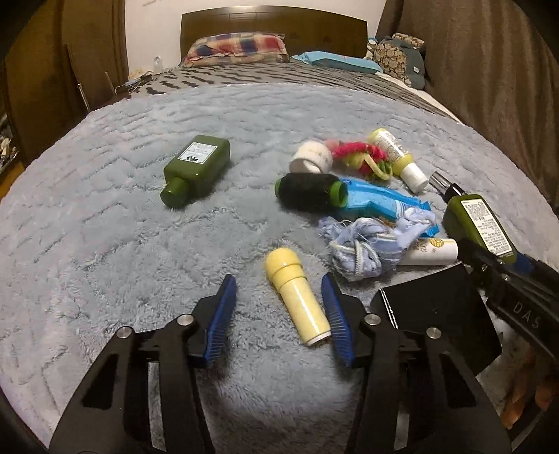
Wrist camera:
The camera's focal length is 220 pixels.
[INFO] camera range to the surface at x=243, y=185: 7 inches.
[INFO] camera range to the fluffy grey blanket located at x=104, y=244: 5 inches.
[INFO] camera range to the pale yellow plastic tube located at x=297, y=297: 4 inches.
[INFO] camera range to the surface at x=424, y=75: 37 inches.
[INFO] camera range to the surface at x=393, y=57: 40 inches.
[INFO] camera range to the surface at x=199, y=164: 6 inches.
[INFO] the surface at x=413, y=264 vs the surface at x=278, y=329 nearer: The surface at x=278, y=329.
